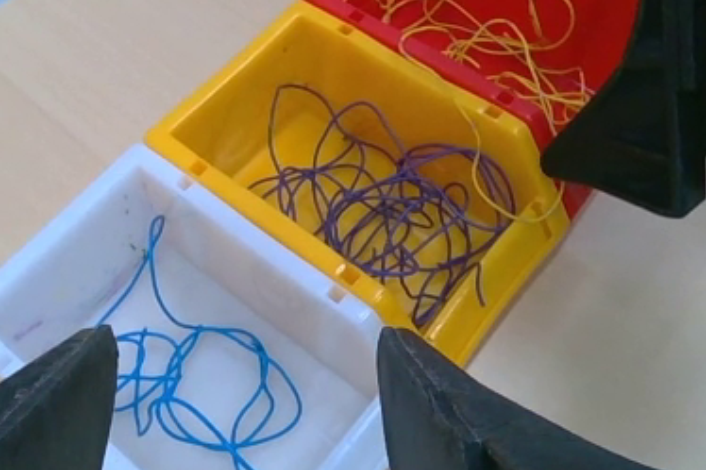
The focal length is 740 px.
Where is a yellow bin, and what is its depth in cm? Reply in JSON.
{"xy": [216, 136], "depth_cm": 38.2}
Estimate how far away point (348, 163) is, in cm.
42.1
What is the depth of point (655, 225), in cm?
40.9
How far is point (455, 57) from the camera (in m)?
0.451
